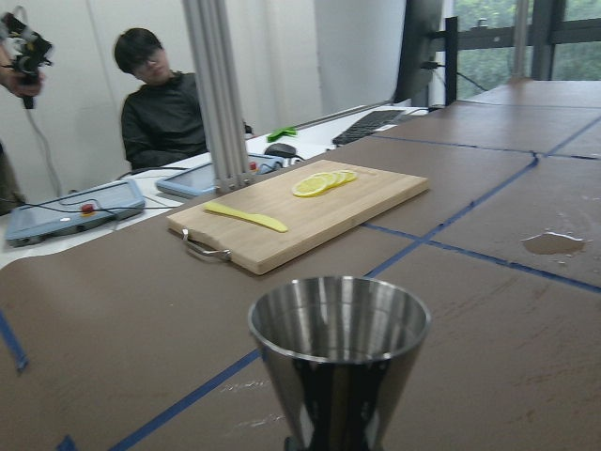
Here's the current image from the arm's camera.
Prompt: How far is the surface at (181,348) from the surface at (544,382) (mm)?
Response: 294 mm

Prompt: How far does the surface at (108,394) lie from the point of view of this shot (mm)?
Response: 353 mm

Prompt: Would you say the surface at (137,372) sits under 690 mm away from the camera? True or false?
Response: true

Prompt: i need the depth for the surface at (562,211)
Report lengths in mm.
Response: 556 mm

